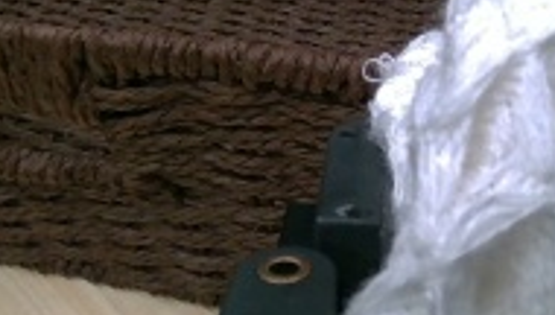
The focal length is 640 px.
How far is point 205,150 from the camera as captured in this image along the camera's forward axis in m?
0.18

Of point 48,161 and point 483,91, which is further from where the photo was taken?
point 48,161

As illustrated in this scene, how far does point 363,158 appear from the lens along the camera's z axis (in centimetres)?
9.7

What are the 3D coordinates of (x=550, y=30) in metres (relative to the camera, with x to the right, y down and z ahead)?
(0.028, -0.013, 0.061)

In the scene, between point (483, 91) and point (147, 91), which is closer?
point (483, 91)

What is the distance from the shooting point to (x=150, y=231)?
22.1 centimetres

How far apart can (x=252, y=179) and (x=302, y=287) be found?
0.11m

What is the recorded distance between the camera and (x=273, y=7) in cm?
37.8

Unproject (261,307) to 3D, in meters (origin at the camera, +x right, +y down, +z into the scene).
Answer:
(-0.001, 0.016, 0.071)

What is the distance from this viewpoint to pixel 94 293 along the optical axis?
25.4 centimetres

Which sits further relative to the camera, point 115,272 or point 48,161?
point 115,272

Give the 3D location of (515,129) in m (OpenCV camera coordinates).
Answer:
(0.024, -0.003, 0.060)

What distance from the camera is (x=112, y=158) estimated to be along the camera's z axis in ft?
0.66

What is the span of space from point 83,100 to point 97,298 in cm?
10.6

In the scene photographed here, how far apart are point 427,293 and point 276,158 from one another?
0.11 metres

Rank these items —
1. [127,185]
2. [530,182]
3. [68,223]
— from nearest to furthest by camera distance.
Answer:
[530,182], [127,185], [68,223]

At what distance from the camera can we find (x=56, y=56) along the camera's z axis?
16.2 centimetres

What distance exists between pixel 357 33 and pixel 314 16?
32mm

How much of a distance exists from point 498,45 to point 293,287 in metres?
0.04

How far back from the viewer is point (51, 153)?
20.5 centimetres

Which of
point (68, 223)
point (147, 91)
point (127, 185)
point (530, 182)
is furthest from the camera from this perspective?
point (68, 223)

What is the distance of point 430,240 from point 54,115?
13.9 centimetres

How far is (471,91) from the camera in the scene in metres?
0.06
